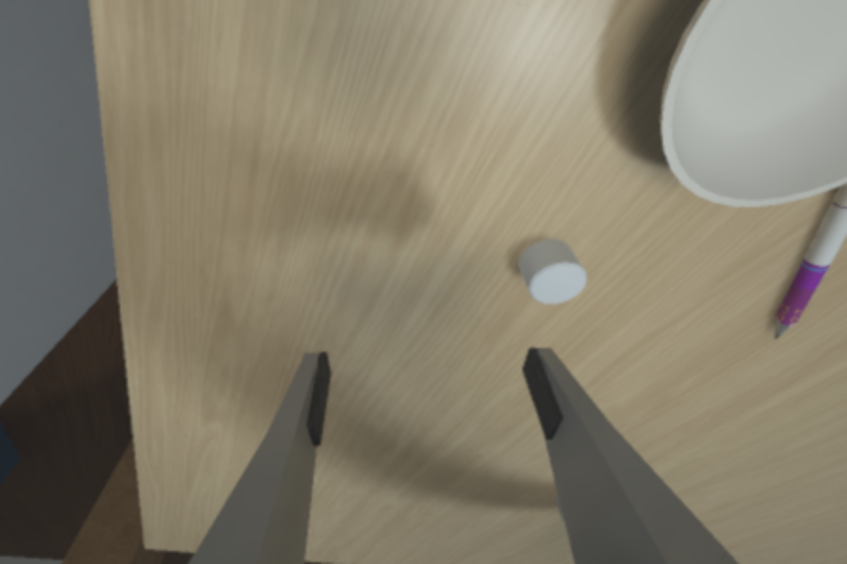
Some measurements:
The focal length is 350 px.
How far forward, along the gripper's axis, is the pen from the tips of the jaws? 6.6 centimetres
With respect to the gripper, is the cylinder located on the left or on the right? right
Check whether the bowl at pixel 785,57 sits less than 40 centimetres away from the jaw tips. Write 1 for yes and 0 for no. 1
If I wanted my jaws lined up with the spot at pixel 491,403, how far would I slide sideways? 6.3 centimetres to the right
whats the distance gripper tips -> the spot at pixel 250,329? 14.8 centimetres
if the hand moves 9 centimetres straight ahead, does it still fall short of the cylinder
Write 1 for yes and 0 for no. 0
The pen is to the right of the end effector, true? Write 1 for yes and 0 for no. 1
